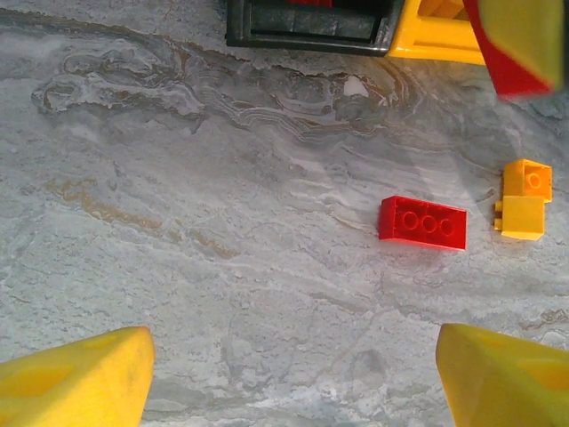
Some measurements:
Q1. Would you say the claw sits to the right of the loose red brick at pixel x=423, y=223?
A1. no

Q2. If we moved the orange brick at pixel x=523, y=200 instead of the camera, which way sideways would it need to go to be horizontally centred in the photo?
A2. left

